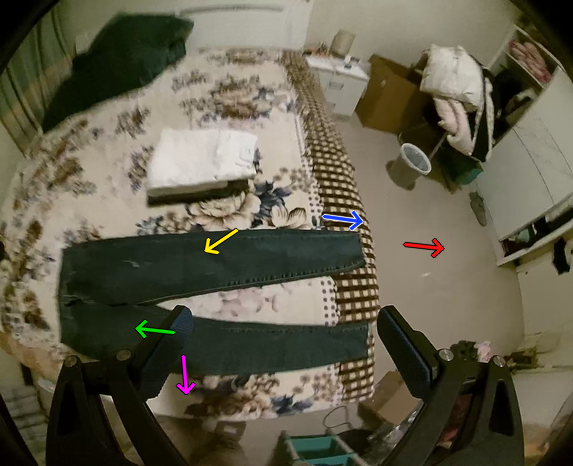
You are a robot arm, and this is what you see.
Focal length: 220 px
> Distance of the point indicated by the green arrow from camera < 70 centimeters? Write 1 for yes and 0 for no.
1
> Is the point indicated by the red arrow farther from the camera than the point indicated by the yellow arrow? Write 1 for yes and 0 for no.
1
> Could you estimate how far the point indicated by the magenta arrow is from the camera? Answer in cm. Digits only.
35.7
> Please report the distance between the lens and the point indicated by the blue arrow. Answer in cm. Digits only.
58.0
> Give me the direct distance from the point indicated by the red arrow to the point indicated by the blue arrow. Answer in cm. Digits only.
116.4
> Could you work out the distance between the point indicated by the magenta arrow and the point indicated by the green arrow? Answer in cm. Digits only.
17.1
